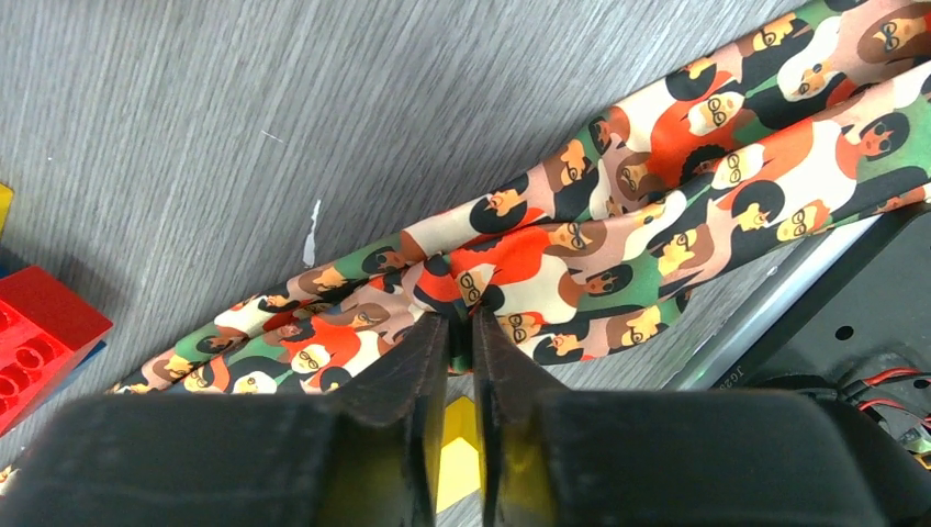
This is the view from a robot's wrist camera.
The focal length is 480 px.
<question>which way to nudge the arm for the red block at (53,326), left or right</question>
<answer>Left</answer>
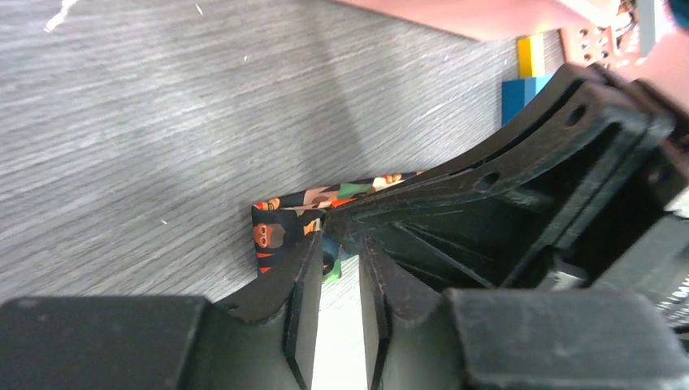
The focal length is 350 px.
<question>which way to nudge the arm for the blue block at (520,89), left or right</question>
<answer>Right</answer>
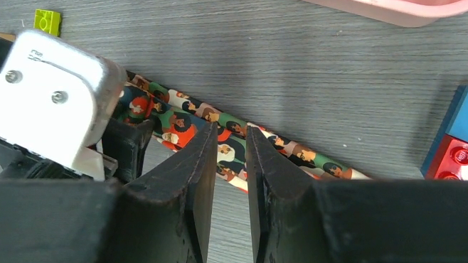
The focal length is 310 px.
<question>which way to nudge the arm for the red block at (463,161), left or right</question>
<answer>Right</answer>
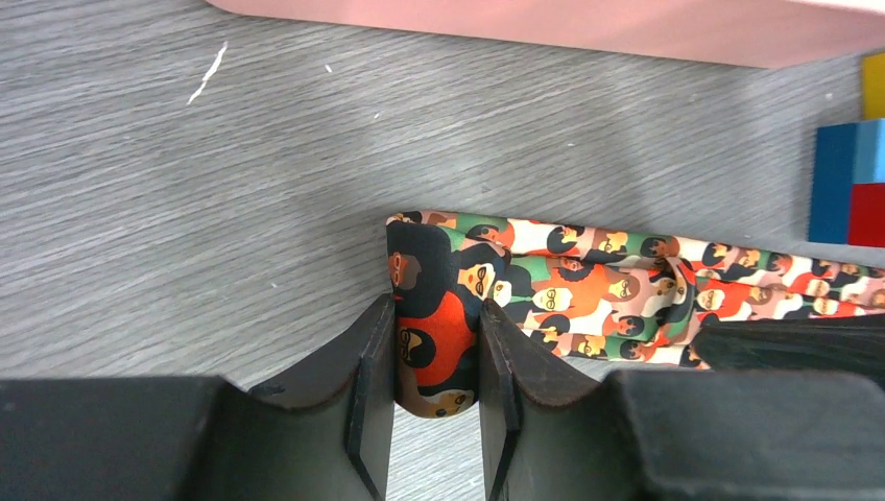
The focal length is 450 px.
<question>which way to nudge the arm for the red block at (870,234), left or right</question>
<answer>Right</answer>
